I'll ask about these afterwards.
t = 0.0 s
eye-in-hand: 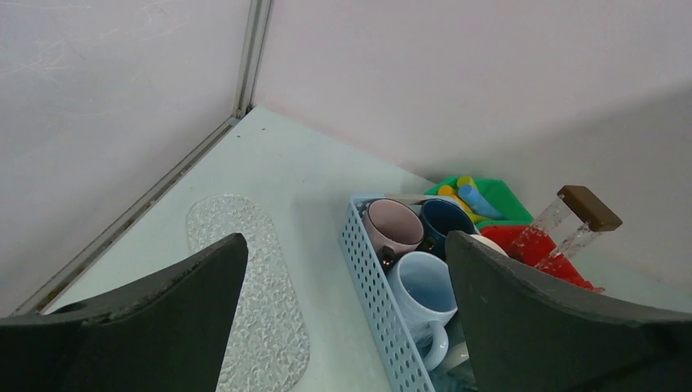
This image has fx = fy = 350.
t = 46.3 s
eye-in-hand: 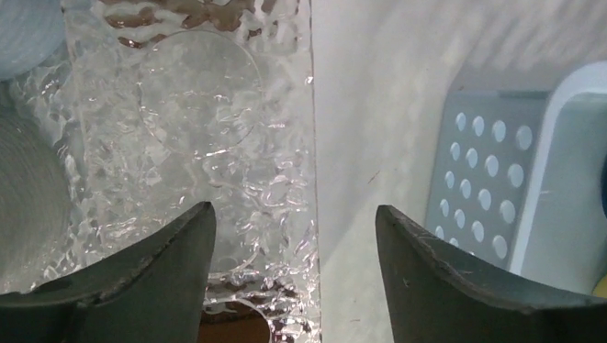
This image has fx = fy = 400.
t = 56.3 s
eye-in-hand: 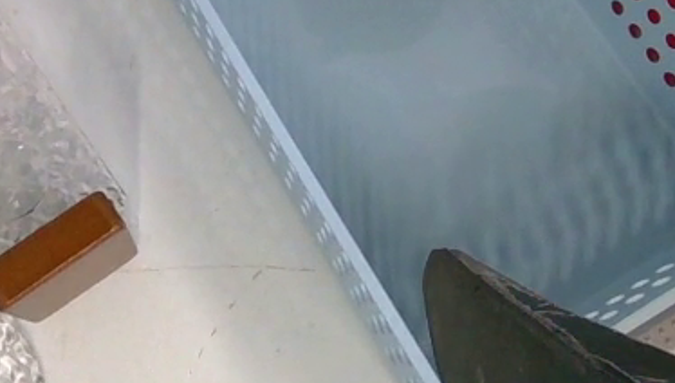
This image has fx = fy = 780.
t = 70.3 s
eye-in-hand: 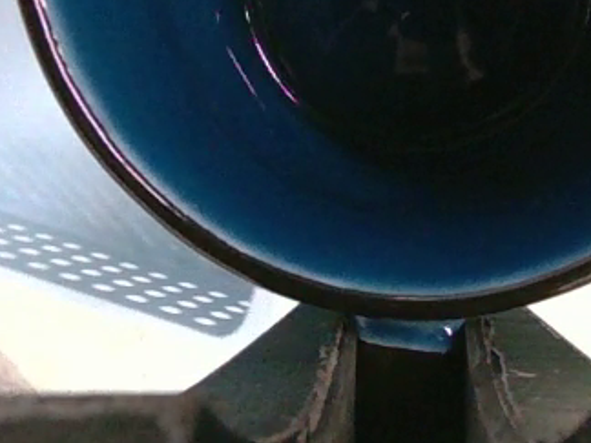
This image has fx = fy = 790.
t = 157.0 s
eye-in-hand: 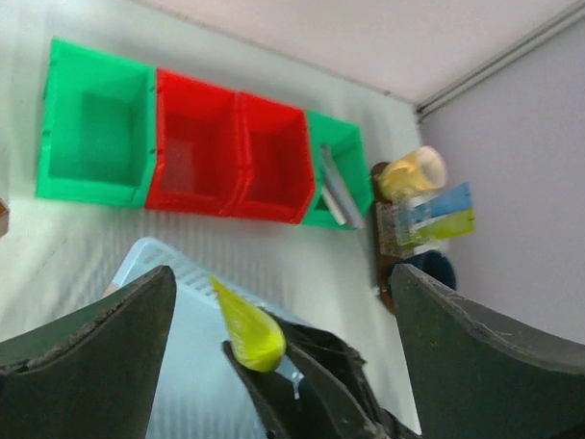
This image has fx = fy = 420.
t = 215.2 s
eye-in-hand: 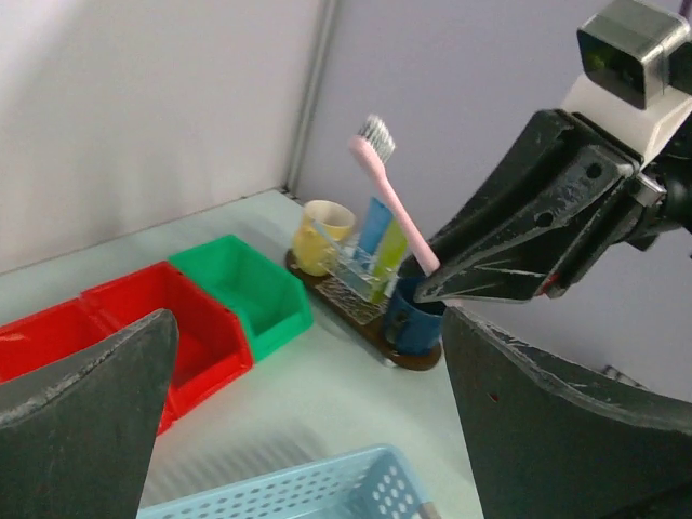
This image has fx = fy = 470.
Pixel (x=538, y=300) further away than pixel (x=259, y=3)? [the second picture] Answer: no
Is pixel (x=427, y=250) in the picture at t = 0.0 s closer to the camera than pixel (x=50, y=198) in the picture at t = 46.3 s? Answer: no
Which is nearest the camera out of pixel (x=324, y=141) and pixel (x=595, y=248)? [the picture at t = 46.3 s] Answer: pixel (x=324, y=141)
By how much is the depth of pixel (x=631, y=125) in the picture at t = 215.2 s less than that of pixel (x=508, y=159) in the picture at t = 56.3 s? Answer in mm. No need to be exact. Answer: 166 mm
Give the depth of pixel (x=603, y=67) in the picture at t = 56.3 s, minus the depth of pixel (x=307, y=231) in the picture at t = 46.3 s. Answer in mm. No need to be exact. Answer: 215 mm
